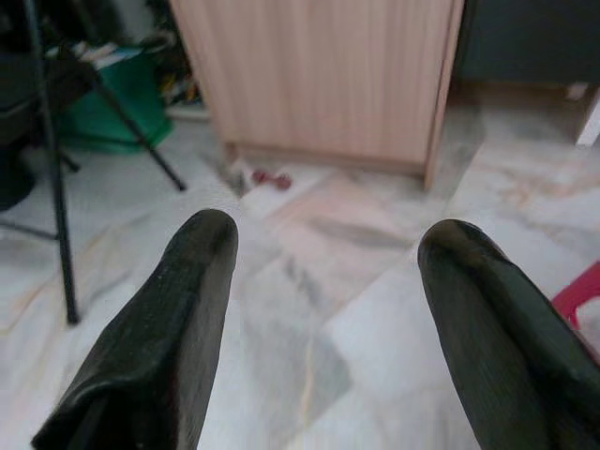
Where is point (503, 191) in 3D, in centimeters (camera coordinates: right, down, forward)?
(49.7, -9.1, 90.4)

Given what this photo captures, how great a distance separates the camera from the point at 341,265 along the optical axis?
82.0 cm

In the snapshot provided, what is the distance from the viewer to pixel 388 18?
2.181 feet

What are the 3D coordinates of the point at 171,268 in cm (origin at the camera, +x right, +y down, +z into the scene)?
(-2.4, 0.7, 7.1)

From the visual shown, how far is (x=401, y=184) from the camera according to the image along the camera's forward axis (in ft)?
3.147

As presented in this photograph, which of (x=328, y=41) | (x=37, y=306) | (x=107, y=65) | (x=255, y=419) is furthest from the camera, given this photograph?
(x=107, y=65)

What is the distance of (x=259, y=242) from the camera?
0.890 m

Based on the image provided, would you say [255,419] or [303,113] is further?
[303,113]

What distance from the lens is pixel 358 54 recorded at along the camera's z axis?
2.417ft

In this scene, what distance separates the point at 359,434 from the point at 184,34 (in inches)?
34.08

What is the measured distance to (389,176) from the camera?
0.982 m

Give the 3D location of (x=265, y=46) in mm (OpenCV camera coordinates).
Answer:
(-70, -384, 786)

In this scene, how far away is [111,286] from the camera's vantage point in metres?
0.858

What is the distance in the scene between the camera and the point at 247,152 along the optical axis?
1078mm

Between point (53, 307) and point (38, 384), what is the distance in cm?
17.4

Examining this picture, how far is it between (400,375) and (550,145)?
0.768 metres

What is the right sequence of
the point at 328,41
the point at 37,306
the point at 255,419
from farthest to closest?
1. the point at 37,306
2. the point at 328,41
3. the point at 255,419

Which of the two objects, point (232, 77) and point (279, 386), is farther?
point (232, 77)

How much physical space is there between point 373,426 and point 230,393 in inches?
9.85

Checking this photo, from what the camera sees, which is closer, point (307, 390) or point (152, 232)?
point (307, 390)

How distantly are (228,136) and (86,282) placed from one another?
499mm

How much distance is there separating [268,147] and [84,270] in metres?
0.543

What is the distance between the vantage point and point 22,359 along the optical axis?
2.524ft
